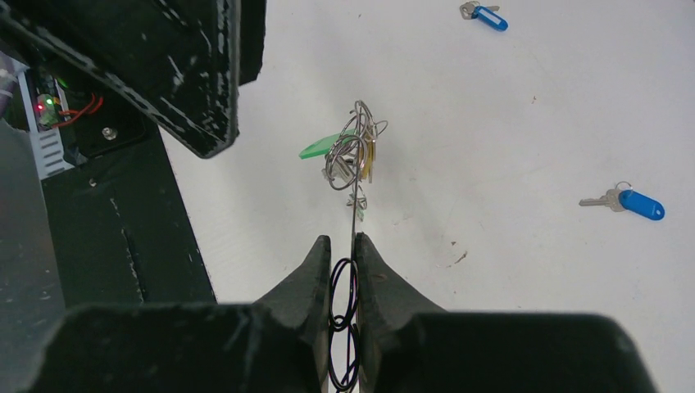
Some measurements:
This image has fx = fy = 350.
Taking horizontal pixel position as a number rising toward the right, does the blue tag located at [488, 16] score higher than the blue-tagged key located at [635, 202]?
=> no
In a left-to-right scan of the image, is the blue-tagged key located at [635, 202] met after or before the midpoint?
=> after
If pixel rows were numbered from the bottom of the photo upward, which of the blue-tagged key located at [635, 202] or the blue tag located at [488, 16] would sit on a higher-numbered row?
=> the blue tag
